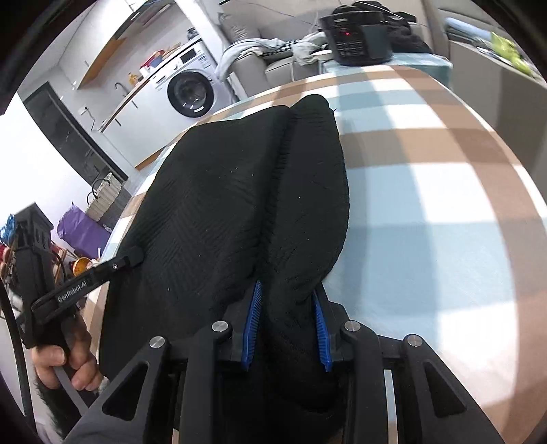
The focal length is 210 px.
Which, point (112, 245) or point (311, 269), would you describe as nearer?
point (311, 269)

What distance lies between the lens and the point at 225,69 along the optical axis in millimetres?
1203

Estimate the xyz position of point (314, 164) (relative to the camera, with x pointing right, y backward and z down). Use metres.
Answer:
(0.029, -0.169, -0.059)

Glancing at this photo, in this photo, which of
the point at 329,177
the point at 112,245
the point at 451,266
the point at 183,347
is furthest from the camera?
the point at 112,245

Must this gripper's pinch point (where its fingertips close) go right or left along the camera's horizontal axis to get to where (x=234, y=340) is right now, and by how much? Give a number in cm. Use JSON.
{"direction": "left", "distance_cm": 1.9}

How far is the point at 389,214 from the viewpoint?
0.142m

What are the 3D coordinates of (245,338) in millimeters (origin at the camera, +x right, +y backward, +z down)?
(-14, -73, 41)

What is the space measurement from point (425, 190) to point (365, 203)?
0.181 ft

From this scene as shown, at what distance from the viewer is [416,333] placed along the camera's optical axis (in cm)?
9.2

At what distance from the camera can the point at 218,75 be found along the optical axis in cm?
126.3

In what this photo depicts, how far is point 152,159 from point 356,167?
3117 millimetres

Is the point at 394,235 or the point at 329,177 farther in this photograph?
the point at 329,177

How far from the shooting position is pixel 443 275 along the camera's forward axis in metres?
0.102

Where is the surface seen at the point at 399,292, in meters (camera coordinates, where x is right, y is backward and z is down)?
(0.074, -0.111, 0.037)

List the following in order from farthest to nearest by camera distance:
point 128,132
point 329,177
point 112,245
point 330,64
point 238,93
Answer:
point 128,132
point 238,93
point 330,64
point 112,245
point 329,177

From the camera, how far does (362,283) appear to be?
125 millimetres

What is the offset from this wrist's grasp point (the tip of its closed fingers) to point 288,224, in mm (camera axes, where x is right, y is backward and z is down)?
(5, -15, -42)

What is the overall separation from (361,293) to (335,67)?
104.0cm

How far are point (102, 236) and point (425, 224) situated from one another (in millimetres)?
1839

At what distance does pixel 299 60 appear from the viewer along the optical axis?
3.664ft

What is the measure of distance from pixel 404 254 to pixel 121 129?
3300 millimetres

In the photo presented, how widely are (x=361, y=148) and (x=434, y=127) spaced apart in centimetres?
10.5

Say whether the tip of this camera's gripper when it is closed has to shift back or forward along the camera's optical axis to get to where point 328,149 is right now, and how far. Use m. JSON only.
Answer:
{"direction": "forward", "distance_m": 0.045}

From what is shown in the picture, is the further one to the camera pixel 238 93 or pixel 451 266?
pixel 238 93

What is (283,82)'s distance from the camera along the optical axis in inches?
51.45

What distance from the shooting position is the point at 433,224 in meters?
0.122

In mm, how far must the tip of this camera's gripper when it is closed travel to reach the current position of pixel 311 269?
24
